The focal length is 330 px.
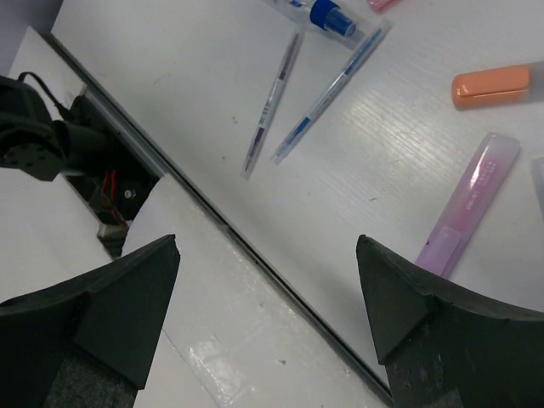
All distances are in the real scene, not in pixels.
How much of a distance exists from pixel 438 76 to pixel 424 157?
0.06 m

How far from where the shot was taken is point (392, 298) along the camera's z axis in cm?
10.2

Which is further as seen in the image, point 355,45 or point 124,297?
point 355,45

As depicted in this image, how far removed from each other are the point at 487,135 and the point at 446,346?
215 millimetres

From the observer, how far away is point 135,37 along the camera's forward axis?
42.2 centimetres

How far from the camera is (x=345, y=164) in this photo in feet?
0.95

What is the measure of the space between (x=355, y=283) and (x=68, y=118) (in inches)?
17.12

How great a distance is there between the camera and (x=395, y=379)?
0.326 ft

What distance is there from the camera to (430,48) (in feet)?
0.85

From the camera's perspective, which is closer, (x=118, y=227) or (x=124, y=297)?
(x=124, y=297)

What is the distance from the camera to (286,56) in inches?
12.39

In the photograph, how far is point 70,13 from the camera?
491 mm

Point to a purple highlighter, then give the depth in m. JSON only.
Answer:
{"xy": [467, 207], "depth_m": 0.234}

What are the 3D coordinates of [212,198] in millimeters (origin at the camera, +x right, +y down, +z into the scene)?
(-72, -3, 356)

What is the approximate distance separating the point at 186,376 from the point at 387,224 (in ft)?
0.90

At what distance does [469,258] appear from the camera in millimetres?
243

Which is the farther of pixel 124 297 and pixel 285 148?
pixel 285 148

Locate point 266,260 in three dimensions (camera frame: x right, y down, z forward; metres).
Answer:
(-0.013, 0.057, 0.325)

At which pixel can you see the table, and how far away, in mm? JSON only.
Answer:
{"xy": [399, 161], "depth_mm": 268}
